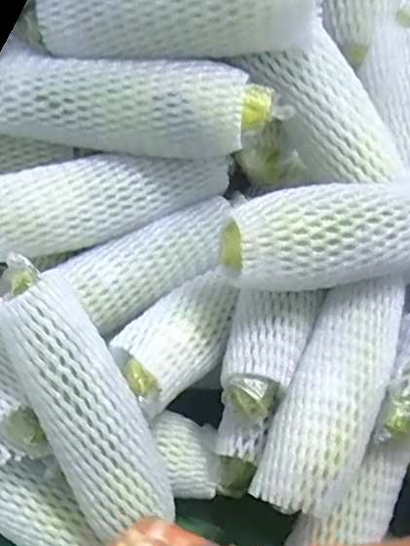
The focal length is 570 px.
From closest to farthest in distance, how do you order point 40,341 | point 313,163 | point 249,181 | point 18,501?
point 40,341 → point 18,501 → point 313,163 → point 249,181

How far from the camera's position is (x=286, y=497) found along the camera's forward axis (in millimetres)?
380

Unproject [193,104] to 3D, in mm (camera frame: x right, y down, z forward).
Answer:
(-9, -124, 441)

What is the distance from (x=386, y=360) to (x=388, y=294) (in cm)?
5.3

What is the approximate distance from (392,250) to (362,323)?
59mm

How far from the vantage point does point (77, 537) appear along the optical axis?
1.367 feet

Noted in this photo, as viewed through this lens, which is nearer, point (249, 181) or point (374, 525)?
point (374, 525)

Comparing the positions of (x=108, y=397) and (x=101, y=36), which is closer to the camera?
(x=108, y=397)

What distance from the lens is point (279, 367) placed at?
0.419 metres

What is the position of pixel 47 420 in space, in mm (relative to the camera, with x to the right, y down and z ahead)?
(-110, 103, 386)

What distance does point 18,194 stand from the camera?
433mm

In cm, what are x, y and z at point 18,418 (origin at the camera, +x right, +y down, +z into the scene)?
(-13.7, 10.6, 40.3)

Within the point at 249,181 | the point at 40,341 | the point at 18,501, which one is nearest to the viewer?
the point at 40,341

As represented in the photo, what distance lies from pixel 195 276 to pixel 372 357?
16.0 centimetres

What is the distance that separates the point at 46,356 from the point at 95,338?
4.1cm

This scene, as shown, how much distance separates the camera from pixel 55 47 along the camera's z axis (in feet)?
1.550

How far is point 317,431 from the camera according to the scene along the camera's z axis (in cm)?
39.3

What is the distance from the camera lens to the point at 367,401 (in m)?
0.408

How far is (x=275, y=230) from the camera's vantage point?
39.2 cm

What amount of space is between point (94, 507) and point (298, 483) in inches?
5.69

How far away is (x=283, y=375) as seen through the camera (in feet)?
1.375

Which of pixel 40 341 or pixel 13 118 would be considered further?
pixel 13 118

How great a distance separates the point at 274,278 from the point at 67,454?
0.624 feet
